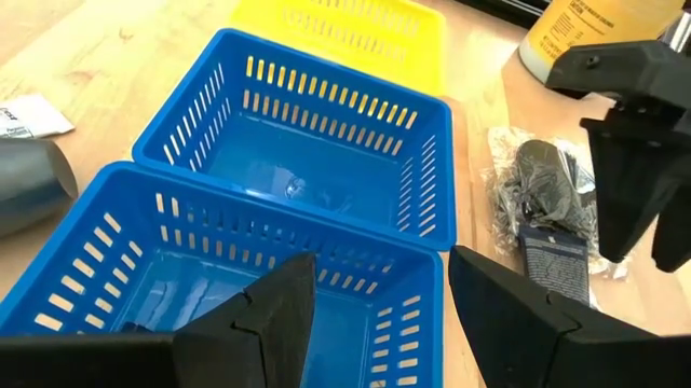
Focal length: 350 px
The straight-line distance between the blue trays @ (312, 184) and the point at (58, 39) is 206 millimetres.
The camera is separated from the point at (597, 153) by 195 millimetres.
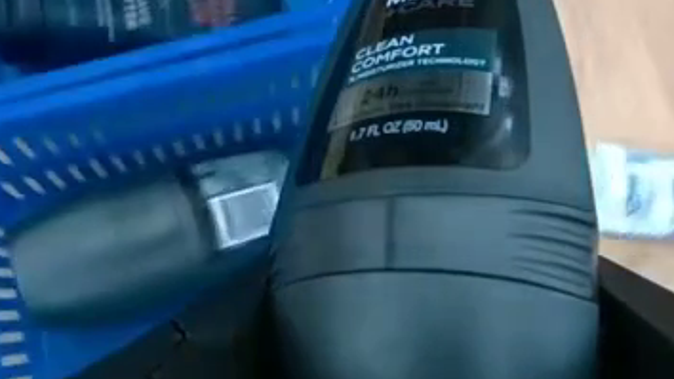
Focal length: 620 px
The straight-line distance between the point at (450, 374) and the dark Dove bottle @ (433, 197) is 21 millimetres.
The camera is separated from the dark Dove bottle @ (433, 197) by 76 millimetres.
